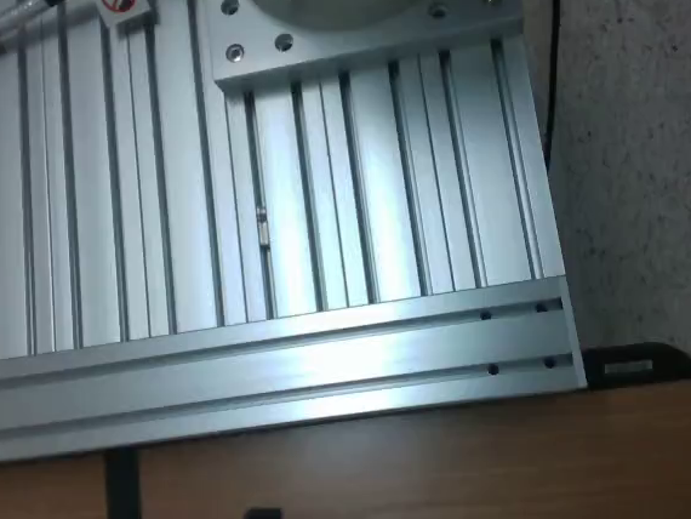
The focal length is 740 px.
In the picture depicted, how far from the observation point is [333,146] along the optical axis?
1.481ft

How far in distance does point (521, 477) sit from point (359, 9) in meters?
0.288

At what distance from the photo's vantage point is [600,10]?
1318mm

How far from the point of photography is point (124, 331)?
1.499 ft

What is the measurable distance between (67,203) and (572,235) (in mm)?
931

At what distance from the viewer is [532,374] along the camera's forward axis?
1.308ft

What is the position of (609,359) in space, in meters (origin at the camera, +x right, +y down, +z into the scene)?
(0.268, 0.102, 0.758)

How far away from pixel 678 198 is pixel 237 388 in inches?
39.57

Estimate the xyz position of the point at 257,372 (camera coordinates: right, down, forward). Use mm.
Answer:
(-51, 66, 427)

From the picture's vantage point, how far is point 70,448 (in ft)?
1.472

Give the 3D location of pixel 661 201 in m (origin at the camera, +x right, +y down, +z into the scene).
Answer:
(0.513, -0.093, 1.218)

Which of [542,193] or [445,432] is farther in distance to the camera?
[445,432]

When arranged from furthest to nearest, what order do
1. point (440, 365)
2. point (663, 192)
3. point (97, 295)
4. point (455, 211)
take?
1. point (663, 192)
2. point (97, 295)
3. point (455, 211)
4. point (440, 365)

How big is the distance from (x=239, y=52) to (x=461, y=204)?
0.165 meters

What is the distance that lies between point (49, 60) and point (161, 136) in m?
0.105

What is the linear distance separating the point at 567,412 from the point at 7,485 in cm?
36.7

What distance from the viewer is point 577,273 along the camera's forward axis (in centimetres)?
121.5

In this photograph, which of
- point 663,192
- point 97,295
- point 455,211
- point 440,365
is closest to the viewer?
point 440,365

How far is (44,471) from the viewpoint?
1.623 feet

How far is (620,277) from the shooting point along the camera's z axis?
1.202m

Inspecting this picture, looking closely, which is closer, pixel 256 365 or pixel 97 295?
pixel 256 365

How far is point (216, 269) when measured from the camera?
0.453 metres
